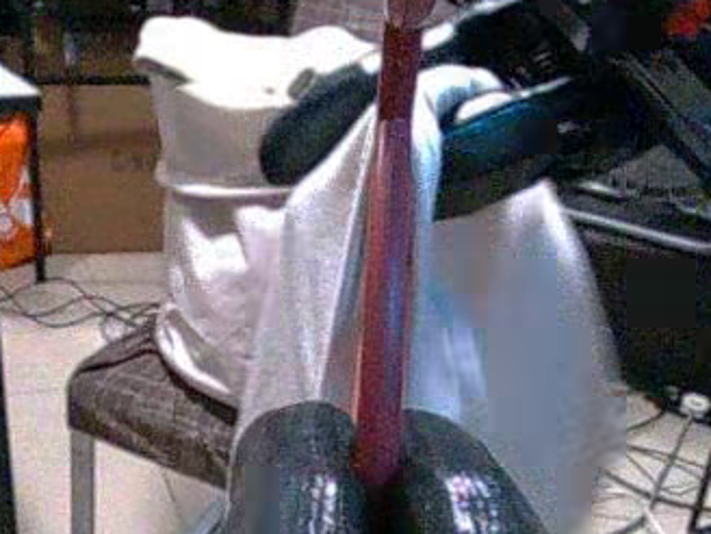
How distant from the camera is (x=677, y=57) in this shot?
8.05 inches

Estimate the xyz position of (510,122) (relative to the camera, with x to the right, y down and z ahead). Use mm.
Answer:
(33, -30, 194)

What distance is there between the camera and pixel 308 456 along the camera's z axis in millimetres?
79

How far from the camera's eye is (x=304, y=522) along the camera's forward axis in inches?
2.75

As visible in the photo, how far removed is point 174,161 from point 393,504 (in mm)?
799

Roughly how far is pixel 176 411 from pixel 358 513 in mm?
784

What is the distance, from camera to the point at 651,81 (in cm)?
20.1

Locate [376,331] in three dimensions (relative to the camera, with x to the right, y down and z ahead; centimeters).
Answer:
(0.2, 0.6, 8.2)

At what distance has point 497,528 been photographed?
7.0cm

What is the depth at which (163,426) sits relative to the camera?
820 mm

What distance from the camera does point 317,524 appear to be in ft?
0.23

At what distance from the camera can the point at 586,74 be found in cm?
20.6

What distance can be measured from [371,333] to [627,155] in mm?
146

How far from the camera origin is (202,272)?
0.82 metres

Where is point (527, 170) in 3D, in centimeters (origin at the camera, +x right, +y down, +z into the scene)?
(3.7, -2.0, 19.7)

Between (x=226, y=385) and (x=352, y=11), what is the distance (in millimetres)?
514

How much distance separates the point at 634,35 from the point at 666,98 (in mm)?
16

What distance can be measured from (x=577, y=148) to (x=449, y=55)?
38 mm
